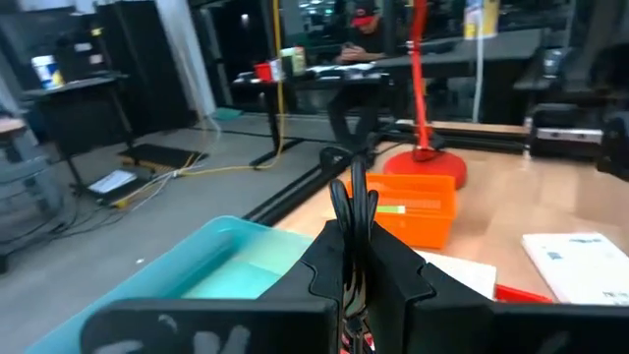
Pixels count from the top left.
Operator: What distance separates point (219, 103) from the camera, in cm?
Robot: That's 522.0 cm.
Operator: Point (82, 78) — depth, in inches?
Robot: Its depth is about 150.6 in.
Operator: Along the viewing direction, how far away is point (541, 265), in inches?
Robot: 13.9 in from the camera.
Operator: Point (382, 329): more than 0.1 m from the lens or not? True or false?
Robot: False.
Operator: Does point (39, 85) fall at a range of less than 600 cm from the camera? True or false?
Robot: True.
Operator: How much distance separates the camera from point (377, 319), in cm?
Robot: It's 7.9 cm away.
